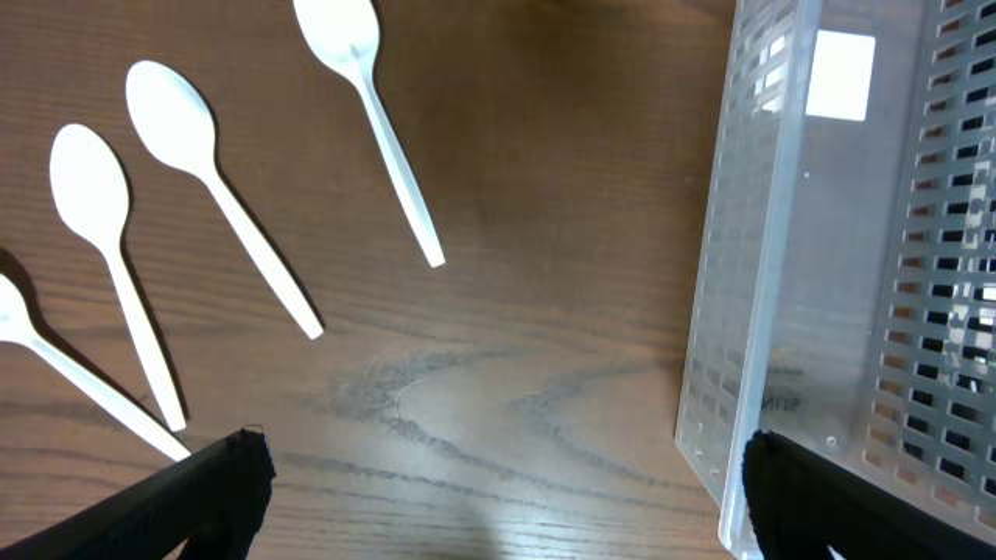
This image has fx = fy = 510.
Relative to my gripper, is the white spoon at pixel (84, 168) on the left or the right? Tell me briefly. Answer: Left, I think.
how far is the white spoon at pixel (84, 168) in front of gripper along the direction its pointing
Tell me briefly. Answer: Roughly 7.4 inches ahead of the tips.
